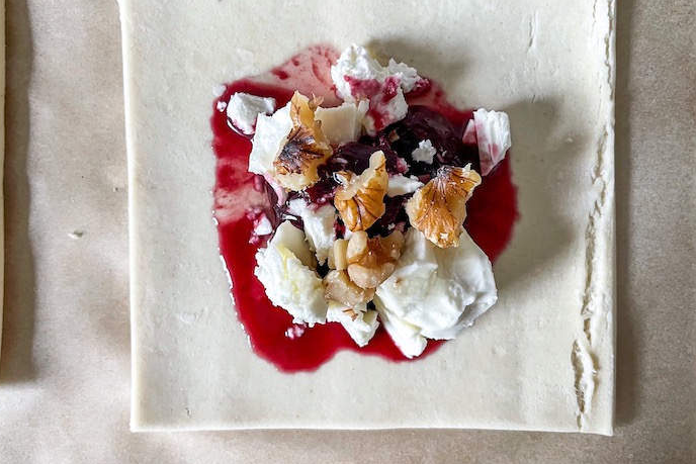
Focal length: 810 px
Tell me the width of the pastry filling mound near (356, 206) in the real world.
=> 8 centimeters
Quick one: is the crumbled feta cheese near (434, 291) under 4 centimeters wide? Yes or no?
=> yes
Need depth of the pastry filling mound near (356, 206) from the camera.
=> 19 centimeters
